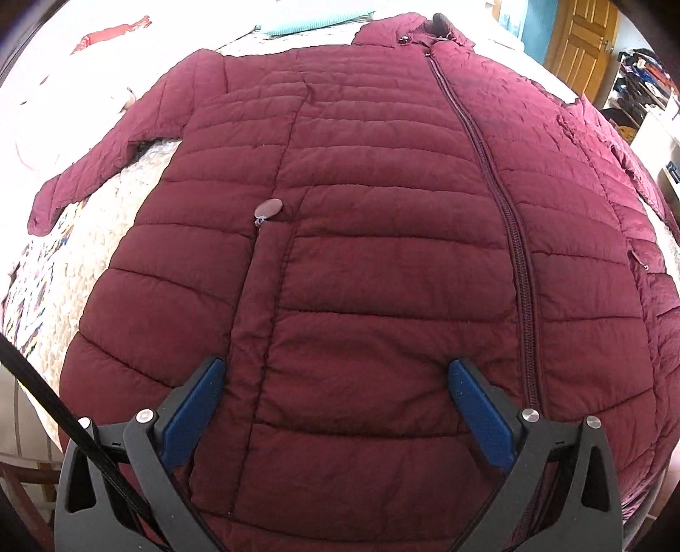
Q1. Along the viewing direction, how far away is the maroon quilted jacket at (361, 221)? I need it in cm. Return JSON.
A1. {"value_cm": 14.1}

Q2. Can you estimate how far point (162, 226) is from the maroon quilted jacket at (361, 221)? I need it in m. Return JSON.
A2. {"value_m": 0.130}

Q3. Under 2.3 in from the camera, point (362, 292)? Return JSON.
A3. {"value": false}

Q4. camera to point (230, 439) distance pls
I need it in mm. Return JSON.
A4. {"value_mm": 93}

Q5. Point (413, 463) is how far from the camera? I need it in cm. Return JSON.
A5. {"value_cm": 8.8}

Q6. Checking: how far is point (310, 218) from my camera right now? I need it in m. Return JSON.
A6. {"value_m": 0.145}

